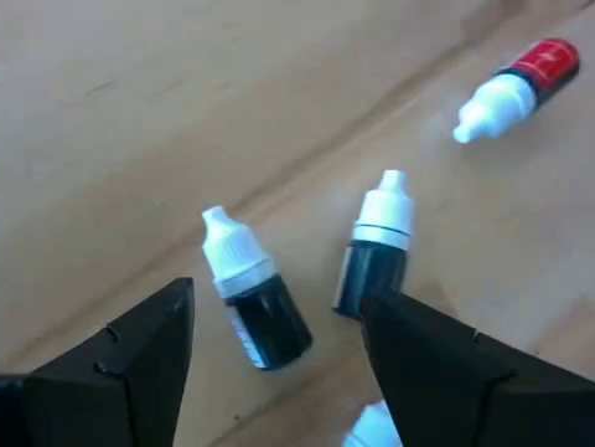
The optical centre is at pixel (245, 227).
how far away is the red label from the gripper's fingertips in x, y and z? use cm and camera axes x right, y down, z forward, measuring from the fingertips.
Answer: [9.1, -7.4, 2.2]
